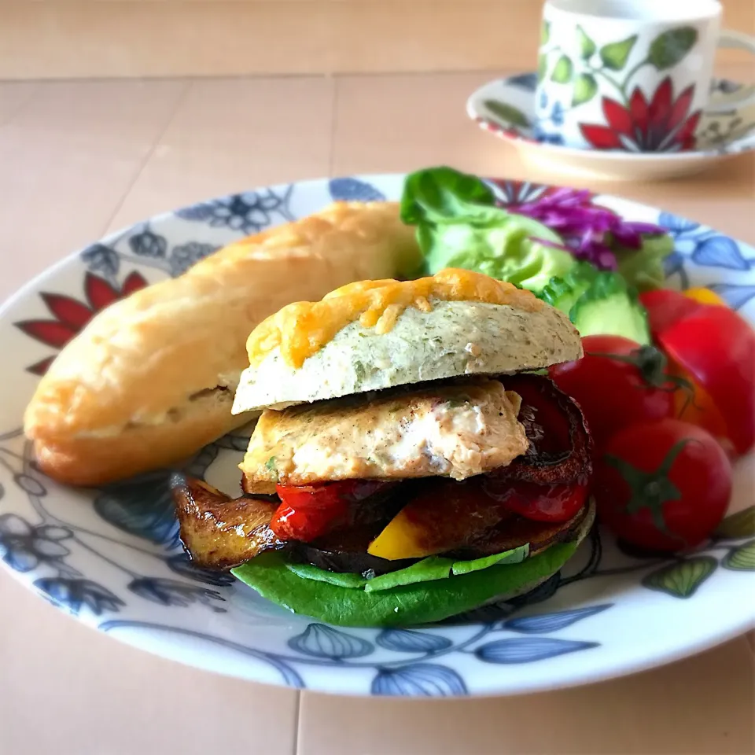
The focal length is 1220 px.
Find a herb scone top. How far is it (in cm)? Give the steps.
Location: (400, 339)
Endpoints: (249, 360), (565, 315)
Apparent span = sqrt((565 - 249)^2 + (360 - 315)^2) = 319 px
True span: about 7.3 cm
Distance = focal length * true span / apparent span = 1220 * 7.3 / 319 = 27.9 cm
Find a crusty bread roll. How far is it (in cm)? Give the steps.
Location: (194, 344)
Endpoints: (37, 457), (395, 205)
Apparent span = sqrt((395 - 37)^2 + (457 - 205)^2) = 438 px
True span: about 12.7 cm
Distance = focal length * true span / apparent span = 1220 * 12.7 / 438 = 35.4 cm
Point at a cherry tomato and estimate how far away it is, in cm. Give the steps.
Location: (616, 384)
Endpoints: (550, 376), (681, 388)
Apparent span = sqrt((681 - 550)^2 + (388 - 376)^2) = 132 px
True span: about 3.7 cm
Distance = focal length * true span / apparent span = 1220 * 3.7 / 132 = 34.2 cm
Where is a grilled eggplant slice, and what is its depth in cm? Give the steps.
Location: (222, 524)
Endpoints: (173, 499), (281, 547)
Apparent span = sqrt((281 - 173)^2 + (547 - 499)^2) = 118 px
True span: about 3.0 cm
Distance = focal length * true span / apparent span = 1220 * 3.0 / 118 = 31.0 cm
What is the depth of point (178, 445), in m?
0.35
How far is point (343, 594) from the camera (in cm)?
28.9
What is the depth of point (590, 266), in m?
0.41
